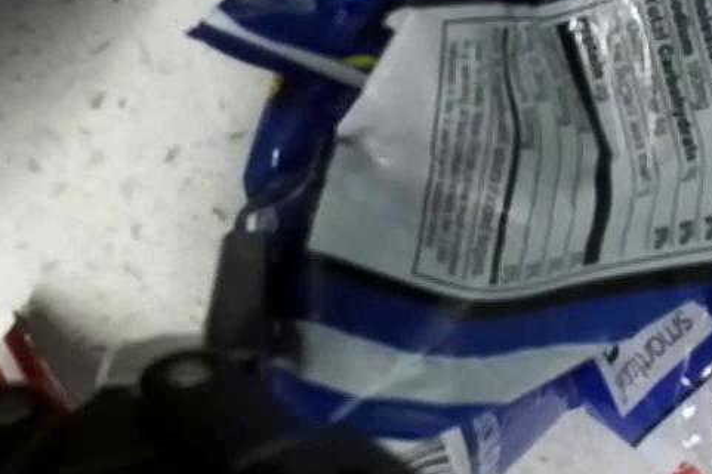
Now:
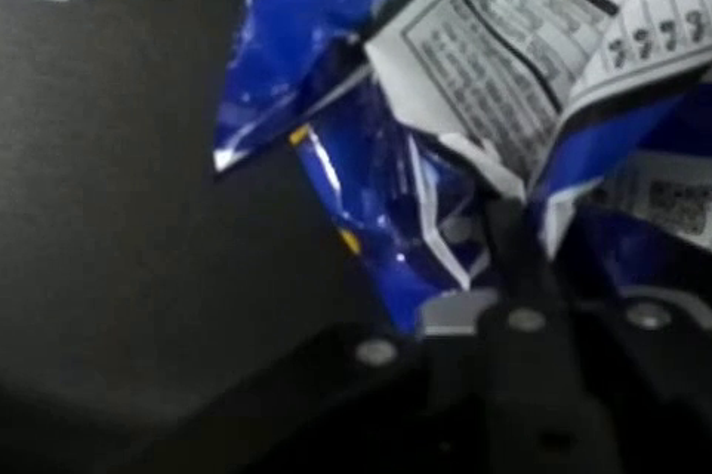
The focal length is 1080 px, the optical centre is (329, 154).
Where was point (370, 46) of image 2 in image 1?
moved
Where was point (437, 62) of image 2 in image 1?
moved
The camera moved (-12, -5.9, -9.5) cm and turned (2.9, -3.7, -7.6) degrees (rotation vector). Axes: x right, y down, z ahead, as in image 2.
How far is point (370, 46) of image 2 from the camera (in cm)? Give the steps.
Same point in image 1: it moved, so can't triangulate
Depth by eye ~ 15.4 cm
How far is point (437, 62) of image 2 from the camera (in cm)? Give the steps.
Same point in image 1: it moved, so can't triangulate
Depth by eye ~ 15.3 cm
